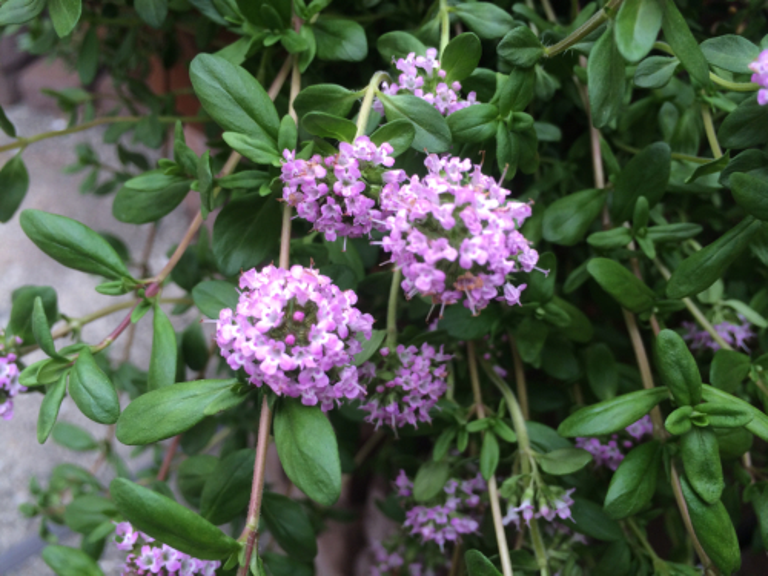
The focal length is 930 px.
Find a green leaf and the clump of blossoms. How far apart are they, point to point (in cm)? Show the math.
Green leaf: pixel (169, 521), depth ≈ 10.1 cm
Clump of blossoms: pixel (455, 234), depth ≈ 9.9 cm
Difference across the image ≈ 4.4 cm
Depth difference = 10.1 - 9.9 = 0.2 cm
Distance = sqrt(difference across the image^2 + depth difference^2) = sqrt(4.4^2 + 0.2^2) = 4.4 cm
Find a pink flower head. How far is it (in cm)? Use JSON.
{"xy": [295, 335], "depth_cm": 10.1}
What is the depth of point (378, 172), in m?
0.106
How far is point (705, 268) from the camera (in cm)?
11.8
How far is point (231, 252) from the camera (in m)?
0.122
